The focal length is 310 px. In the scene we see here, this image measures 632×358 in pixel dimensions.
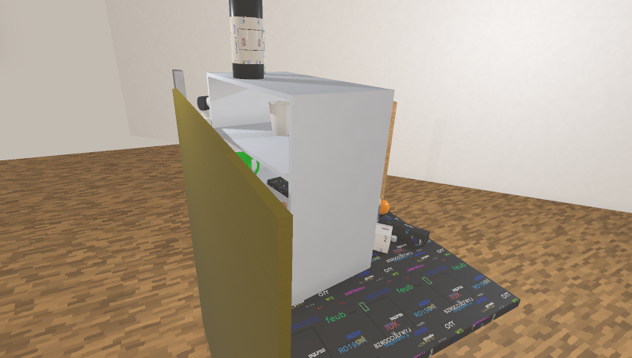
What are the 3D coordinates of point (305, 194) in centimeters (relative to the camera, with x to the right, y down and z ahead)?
(-2.4, 3.6, 73.5)

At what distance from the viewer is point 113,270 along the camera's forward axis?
89.22 inches

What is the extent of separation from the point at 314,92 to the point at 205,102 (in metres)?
1.010

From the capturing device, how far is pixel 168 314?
1.924m

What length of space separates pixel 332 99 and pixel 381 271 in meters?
0.586

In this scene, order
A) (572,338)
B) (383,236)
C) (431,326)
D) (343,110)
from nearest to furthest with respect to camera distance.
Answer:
1. (343,110)
2. (431,326)
3. (383,236)
4. (572,338)

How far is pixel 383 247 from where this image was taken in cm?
107.6

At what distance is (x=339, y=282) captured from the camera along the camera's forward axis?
934mm

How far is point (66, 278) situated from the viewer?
7.117ft

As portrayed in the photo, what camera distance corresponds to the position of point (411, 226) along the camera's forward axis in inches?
46.10

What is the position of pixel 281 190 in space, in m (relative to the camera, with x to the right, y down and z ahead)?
(-0.115, 0.038, 1.034)

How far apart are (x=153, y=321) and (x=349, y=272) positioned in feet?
5.008

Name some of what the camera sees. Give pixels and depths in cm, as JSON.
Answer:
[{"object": "box", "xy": [406, 230], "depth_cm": 115.7}, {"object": "cup", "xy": [279, 117], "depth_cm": 99.1}]

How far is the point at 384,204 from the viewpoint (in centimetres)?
130.5

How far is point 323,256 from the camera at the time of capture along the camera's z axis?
85.1 centimetres

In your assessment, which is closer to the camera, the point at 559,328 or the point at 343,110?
the point at 343,110

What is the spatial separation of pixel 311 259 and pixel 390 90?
47.9 cm

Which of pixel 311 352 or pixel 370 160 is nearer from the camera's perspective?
pixel 311 352
